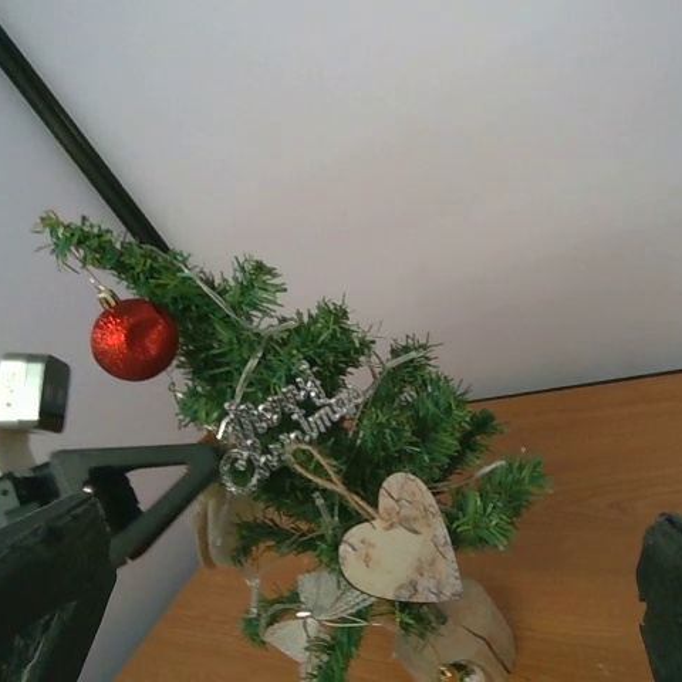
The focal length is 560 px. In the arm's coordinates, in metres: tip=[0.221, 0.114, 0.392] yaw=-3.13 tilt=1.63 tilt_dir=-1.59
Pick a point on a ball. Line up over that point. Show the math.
Ball: at (134, 334)
Spot straight below the gripper: below the picture
Offset right in the picture ≈ -0.147 m
Offset up in the picture ≈ 0.209 m
Picture right, in the arm's axes = (cos(yaw), sin(yaw)) = (cos(-3.13), sin(-3.13)) = (-1.000, -0.012)
Picture up, in the arm's axes = (-sin(yaw), cos(yaw)) = (0.012, -1.000)
Move = offset right × picture right + offset up × picture up = -0.147 × (-1.000, -0.012) + 0.209 × (0.012, -1.000) = (0.150, -0.207) m
Goal = tip + move = (0.221, 0.114) + (0.150, -0.207) = (0.371, -0.093) m
Length of the move = √(0.150² + (-0.207)²) = 0.256 m
Lined up already (within 0.02 m)? 0.256 ≥ 0.02, so no
